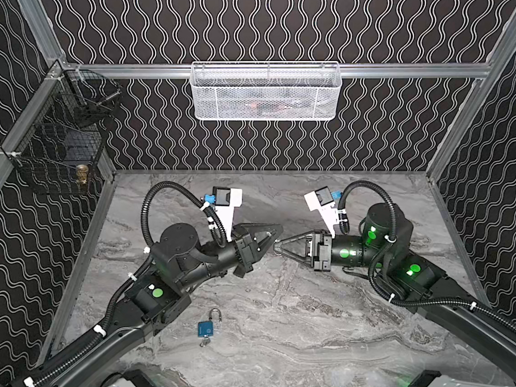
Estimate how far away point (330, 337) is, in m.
0.86
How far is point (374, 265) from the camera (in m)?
0.56
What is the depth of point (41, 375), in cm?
42.8
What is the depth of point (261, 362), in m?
0.83
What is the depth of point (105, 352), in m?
0.46
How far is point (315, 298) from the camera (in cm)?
92.9
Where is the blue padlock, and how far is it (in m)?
(205, 328), 0.863 m
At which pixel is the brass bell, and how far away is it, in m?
(81, 169), 0.823 m
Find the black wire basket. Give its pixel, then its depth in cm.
(55, 152), 94.2 cm
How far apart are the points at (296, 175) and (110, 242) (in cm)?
66.8
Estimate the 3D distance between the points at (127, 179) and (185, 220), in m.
0.30
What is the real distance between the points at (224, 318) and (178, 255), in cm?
46.3
